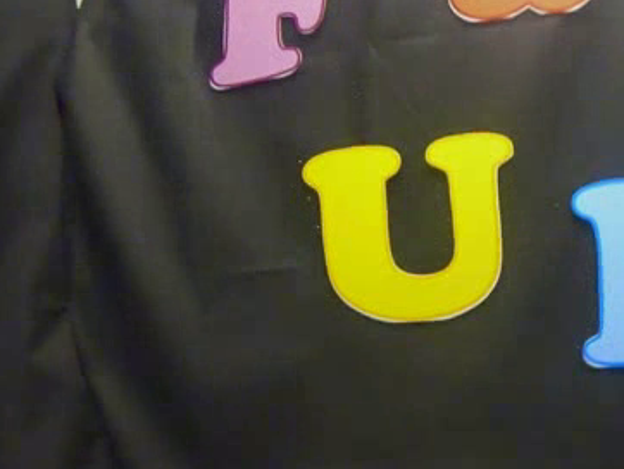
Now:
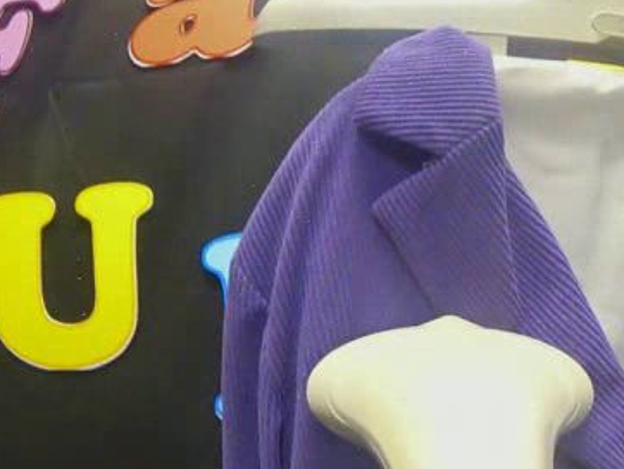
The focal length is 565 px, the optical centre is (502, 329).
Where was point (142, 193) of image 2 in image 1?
[501, 143]
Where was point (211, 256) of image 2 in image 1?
[580, 201]
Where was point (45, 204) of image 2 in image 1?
[388, 156]
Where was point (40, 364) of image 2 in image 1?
[385, 317]
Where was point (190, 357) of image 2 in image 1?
[565, 305]
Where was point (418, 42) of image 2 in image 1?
out of view
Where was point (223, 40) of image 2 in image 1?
out of view
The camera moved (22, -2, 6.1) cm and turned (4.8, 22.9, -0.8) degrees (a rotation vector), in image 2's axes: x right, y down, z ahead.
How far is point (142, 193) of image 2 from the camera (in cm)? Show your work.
Match in image 1: (501, 143)
Lens distortion: too large to triangulate
Depth by eye ≈ 69.1 cm
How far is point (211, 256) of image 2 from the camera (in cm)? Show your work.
Match in image 1: (580, 201)
Lens distortion: too large to triangulate
Depth by eye ≈ 74.0 cm
